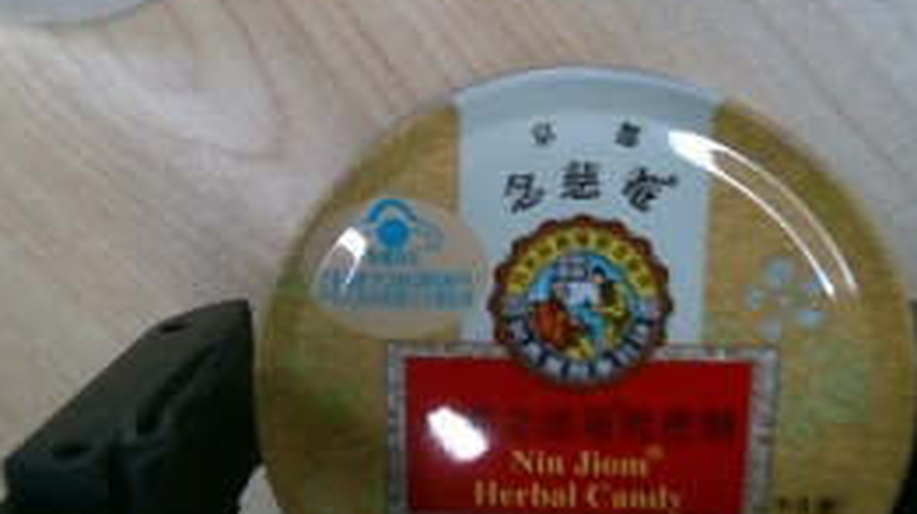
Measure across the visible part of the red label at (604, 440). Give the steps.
Actual size ~ 3.6 cm
Endpoints: (404, 436), (747, 444)
Size in pixels = sqrt((747 - 404)**2 + (444 - 436)**2) = 343 px
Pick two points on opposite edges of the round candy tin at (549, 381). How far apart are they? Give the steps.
Actual size ~ 6.0 cm
Endpoints: (260, 381), (915, 381)
Size in pixels = 915 - 260 = 655 px
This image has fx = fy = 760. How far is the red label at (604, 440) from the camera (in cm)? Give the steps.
Depth = focal length * actual size / size in pixels = 760 * 3.6 / 343 = 8.0 cm
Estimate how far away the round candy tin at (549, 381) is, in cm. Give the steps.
Depth = focal length * actual size / size in pixels = 760 * 6.0 / 655 = 7.0 cm
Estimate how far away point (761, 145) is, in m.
0.072
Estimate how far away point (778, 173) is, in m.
0.073
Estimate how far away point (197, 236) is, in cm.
10.1
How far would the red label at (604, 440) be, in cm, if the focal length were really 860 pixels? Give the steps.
Depth = focal length * actual size / size in pixels = 860 * 3.6 / 343 = 9.0 cm
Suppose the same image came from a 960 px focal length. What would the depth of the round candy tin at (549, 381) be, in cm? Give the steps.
Depth = focal length * actual size / size in pixels = 960 * 6.0 / 655 = 8.8 cm
